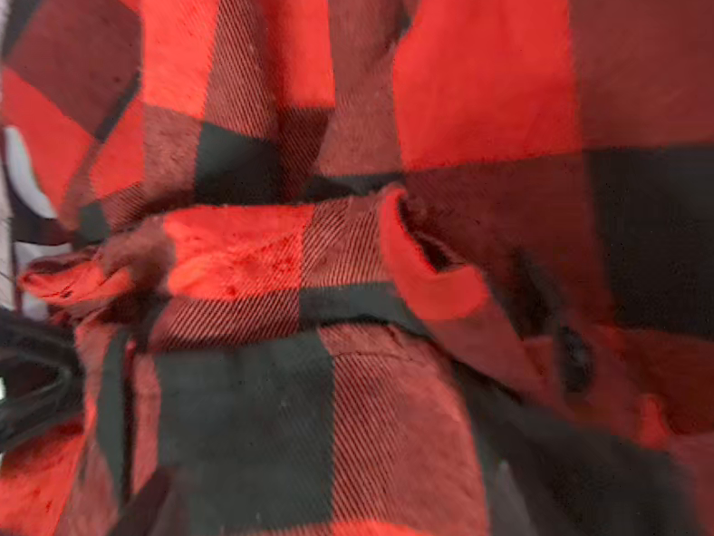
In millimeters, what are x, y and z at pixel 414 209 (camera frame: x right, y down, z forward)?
(12, -12, 134)

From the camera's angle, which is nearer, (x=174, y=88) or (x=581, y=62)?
(x=581, y=62)

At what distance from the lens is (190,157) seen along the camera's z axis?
16.2 centimetres

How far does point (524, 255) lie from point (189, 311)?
0.250 feet

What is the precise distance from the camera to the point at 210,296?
0.461 ft

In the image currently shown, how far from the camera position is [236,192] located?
16.5 cm

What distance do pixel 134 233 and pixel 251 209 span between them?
0.122ft

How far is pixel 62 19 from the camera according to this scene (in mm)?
175

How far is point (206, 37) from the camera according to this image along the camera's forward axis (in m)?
0.156

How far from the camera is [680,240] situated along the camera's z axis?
131 mm

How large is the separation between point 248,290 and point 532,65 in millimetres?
78

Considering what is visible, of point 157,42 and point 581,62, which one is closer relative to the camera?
point 581,62

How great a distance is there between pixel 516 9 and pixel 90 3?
12.4cm

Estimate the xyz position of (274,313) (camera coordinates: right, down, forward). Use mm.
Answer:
(-18, 8, 134)

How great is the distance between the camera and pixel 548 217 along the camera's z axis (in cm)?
13.8

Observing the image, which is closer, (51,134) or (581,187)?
(581,187)

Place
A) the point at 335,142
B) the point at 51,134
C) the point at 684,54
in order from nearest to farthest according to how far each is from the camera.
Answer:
the point at 684,54 < the point at 335,142 < the point at 51,134

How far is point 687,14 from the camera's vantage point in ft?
0.391

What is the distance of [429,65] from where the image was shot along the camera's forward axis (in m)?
0.137

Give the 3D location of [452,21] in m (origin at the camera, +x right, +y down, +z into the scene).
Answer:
(0.022, -0.053, 0.134)

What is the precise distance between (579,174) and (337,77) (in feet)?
0.225

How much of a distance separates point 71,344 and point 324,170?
0.281ft

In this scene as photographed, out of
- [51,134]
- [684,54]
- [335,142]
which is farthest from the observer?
[51,134]
